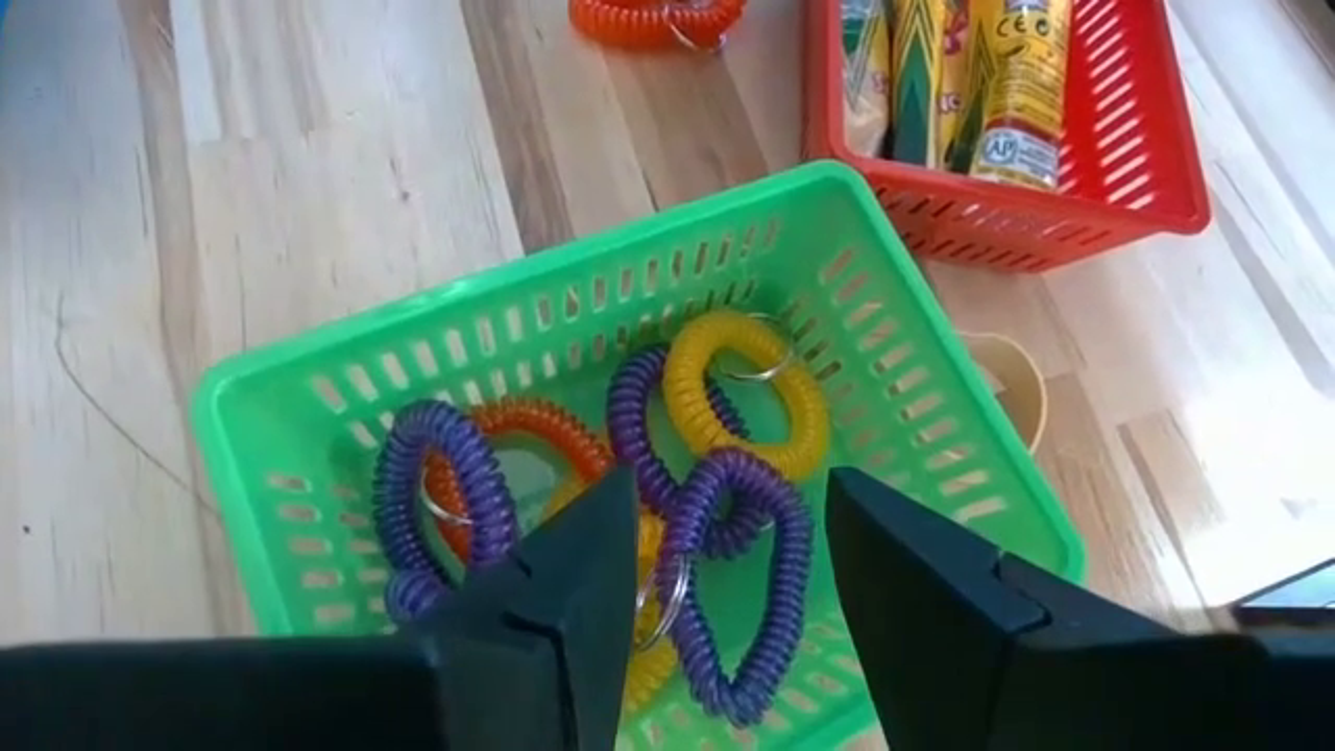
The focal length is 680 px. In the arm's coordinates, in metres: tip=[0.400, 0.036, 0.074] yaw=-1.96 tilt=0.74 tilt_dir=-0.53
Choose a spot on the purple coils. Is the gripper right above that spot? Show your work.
Purple coils: at (735, 547)
Spot straight below the gripper: (698, 535)
Error right in the image ≈ 0.011 m
Error up in the image ≈ -0.001 m
Image right, in the arm's axes = (cos(yaw), sin(yaw)) = (cos(-1.96), sin(-1.96)) = (-0.379, -0.925)
Image up, in the arm's axes = (-sin(yaw), cos(yaw)) = (0.925, -0.379)
Move = error right * image right + error up * image up = 0.011 * (-0.379, -0.925) + (-0.001) * (0.925, -0.379) = (-0.005, -0.010) m
Goal = tip + move = (0.400, 0.036) + (-0.005, -0.010) = (0.395, 0.026) m
Length of the move = sqrt((-0.005)^2 + (-0.010)^2) = 0.011 m
Lined up (within 0.02 m)? 0.011 < 0.02, so yes
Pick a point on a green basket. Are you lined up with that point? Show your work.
Green basket: at (282, 386)
Spot straight below the gripper: (698, 535)
Error right in the image ≈ -0.086 m
Error up in the image ≈ 0.023 m
Image right, in the arm's axes = (cos(yaw), sin(yaw)) = (cos(-1.96), sin(-1.96)) = (-0.379, -0.925)
Image up, in the arm's axes = (-sin(yaw), cos(yaw)) = (0.925, -0.379)
Move = error right * image right + error up * image up = -0.086 * (-0.379, -0.925) + 0.023 * (0.925, -0.379) = (0.054, 0.071) m
Goal = tip + move = (0.400, 0.036) + (0.054, 0.071) = (0.454, 0.107) m
Length of the move = sqrt(0.054^2 + 0.071^2) = 0.089 m
Lined up (within 0.02 m)? 0.089 >= 0.02, so no
